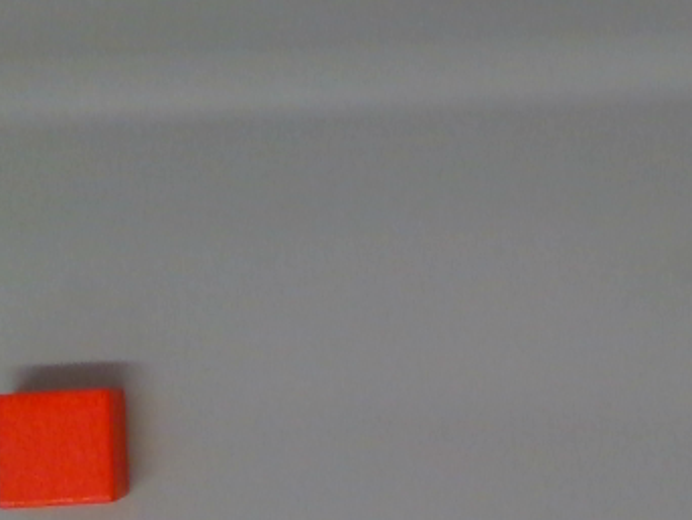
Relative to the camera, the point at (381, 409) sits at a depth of fifty centimetres.
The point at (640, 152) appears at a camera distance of fifty centimetres.
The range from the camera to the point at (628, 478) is forty-nine centimetres.
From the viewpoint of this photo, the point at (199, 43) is fifty-one centimetres away.
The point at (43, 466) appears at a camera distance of forty-eight centimetres.
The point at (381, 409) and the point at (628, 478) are ten centimetres apart.
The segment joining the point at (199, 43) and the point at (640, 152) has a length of eighteen centimetres.
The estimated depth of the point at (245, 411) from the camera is fifty centimetres.
